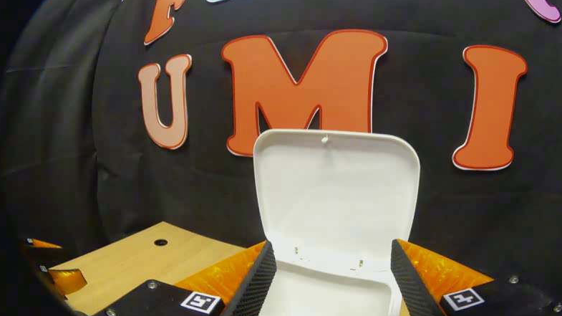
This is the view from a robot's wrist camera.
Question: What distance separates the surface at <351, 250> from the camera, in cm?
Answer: Roughly 23.2 centimeters from the viewpoint.

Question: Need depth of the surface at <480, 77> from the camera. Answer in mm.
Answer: The depth is 275 millimeters.

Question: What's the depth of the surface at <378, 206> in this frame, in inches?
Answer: About 8.0 inches from the camera.

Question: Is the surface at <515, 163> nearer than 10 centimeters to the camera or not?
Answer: No

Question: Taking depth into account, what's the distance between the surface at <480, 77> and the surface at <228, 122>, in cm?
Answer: My estimate is 55.1 centimeters.

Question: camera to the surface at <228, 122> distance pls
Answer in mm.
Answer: 529 millimeters, roughly.

